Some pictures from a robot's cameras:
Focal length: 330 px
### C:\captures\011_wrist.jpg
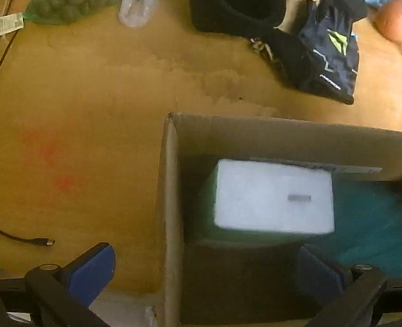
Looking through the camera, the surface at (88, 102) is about 371 mm away.
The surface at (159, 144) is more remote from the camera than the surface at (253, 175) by 150 mm.
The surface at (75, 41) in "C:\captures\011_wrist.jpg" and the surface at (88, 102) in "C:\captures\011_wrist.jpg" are 100 mm apart.
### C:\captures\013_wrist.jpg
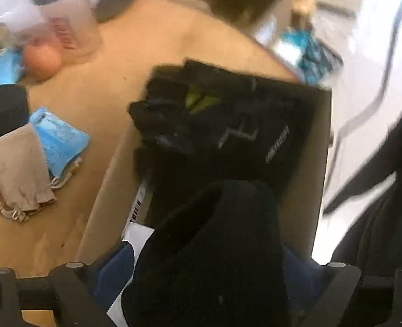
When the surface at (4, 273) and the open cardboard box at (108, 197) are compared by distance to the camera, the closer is the surface at (4, 273).
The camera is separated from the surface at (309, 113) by 259 mm.
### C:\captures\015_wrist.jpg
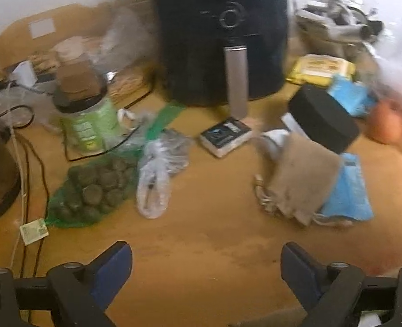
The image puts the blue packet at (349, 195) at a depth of 436 mm.
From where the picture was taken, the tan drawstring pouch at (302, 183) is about 444 mm away.
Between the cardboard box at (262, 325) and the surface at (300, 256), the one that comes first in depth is the surface at (300, 256).
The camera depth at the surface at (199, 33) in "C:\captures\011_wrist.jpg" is 417 mm.
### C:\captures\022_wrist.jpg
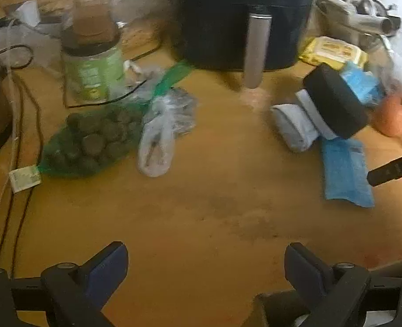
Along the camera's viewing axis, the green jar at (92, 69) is 460 mm out.
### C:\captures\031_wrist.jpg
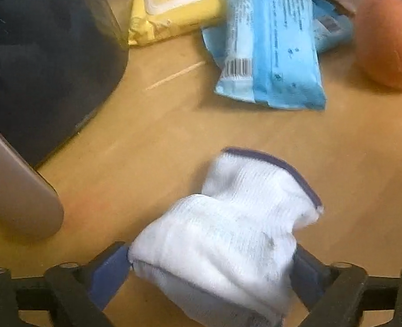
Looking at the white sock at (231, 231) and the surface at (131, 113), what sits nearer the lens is the white sock at (231, 231).
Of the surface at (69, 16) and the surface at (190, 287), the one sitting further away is the surface at (69, 16).
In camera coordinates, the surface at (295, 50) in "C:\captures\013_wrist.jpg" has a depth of 922 mm.
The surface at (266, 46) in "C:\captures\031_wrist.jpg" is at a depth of 216 mm.
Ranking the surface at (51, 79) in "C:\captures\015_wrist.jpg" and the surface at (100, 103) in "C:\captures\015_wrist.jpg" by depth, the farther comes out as the surface at (51, 79) in "C:\captures\015_wrist.jpg".
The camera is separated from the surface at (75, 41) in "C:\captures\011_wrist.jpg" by 396 mm.
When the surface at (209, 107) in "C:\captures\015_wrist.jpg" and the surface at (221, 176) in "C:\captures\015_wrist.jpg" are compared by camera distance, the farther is the surface at (209, 107) in "C:\captures\015_wrist.jpg".
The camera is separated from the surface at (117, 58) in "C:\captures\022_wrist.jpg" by 478 mm.
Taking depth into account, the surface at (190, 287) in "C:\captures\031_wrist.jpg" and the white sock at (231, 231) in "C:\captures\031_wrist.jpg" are 27 mm apart.
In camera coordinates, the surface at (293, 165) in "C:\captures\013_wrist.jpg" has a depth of 258 mm.
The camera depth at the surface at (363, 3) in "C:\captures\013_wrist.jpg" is 1632 mm.
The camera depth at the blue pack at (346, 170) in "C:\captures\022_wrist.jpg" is 448 mm.
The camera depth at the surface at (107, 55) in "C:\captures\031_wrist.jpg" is 240 mm.
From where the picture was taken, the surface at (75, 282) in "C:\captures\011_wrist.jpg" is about 98 mm away.
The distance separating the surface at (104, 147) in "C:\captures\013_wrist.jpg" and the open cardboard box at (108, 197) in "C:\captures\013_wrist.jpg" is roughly 215 mm.
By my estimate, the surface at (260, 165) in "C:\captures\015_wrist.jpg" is 507 mm from the camera.
